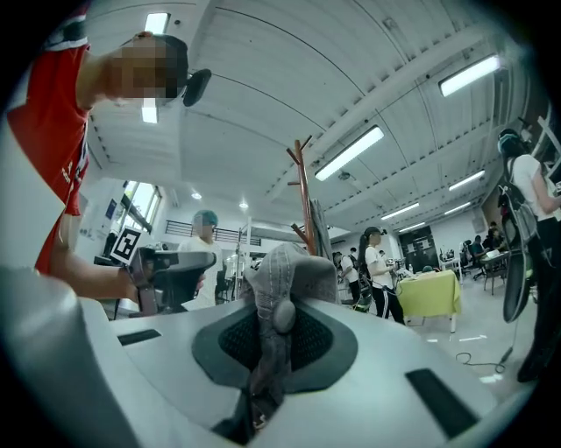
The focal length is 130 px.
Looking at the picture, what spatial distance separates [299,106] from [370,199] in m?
3.165

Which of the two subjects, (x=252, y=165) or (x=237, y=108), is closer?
(x=237, y=108)

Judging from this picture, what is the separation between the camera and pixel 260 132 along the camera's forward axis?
162.9 centimetres

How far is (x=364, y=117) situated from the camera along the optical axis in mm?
1229

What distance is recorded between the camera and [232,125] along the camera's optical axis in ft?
4.856

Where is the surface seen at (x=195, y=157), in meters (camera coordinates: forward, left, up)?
(1.881, 1.482, 1.152)

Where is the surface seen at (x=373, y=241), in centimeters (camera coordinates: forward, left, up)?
(146.8, -116.3, -20.3)

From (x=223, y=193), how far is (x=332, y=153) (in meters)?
2.420

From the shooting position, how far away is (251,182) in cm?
262.4

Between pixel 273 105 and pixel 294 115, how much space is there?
1.006 ft

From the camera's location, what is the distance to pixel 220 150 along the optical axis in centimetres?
184.5

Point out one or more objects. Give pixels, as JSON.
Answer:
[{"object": "cap", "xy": [283, 269]}]

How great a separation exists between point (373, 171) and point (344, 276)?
2.472 m

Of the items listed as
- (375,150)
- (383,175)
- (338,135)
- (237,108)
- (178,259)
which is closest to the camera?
(178,259)

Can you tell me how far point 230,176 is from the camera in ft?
7.897

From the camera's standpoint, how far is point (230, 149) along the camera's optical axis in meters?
1.837

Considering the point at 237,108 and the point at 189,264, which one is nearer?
the point at 189,264

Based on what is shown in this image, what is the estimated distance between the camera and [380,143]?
169.2 centimetres
